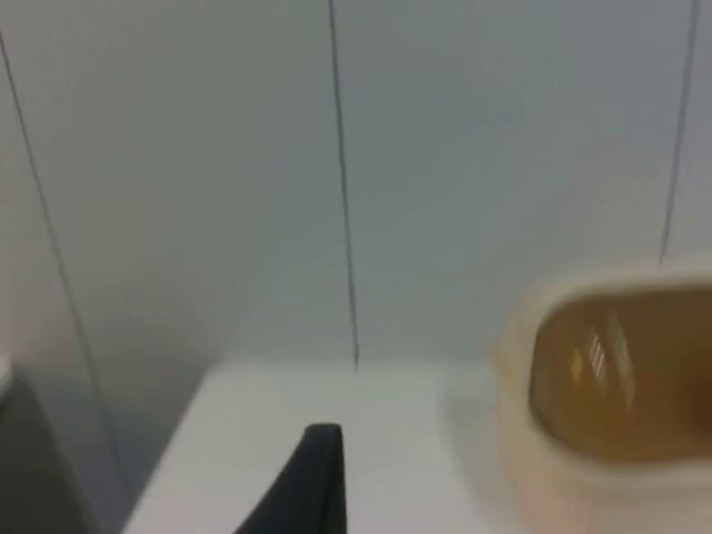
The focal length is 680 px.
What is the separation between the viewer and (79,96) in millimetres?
796

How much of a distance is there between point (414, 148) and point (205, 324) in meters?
0.382

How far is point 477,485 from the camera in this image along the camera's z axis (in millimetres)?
723

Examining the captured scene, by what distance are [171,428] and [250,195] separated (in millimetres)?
413

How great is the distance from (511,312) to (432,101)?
304 millimetres

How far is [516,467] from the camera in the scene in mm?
669

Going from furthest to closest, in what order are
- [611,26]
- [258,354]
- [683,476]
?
[258,354], [611,26], [683,476]

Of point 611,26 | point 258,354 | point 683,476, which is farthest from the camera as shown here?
point 258,354

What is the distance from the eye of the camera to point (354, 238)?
869 mm

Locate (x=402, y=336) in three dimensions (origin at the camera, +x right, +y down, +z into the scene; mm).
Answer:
(58, 79, 940)

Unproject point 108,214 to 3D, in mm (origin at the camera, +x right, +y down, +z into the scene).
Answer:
(-319, -83, 871)

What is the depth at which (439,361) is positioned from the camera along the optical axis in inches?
37.46

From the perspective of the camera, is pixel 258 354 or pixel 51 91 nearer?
pixel 51 91

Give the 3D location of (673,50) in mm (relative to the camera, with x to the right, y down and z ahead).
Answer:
(335, -245, 737)

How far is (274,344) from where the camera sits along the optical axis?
3.150 ft

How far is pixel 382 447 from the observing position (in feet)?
2.574

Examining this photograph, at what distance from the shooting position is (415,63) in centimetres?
75.8

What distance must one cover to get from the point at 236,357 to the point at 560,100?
547mm

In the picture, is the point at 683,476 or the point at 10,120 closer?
the point at 683,476

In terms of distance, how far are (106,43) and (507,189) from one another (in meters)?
0.489

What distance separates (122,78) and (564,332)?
55.7 centimetres

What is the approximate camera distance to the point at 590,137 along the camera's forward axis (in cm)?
78.9
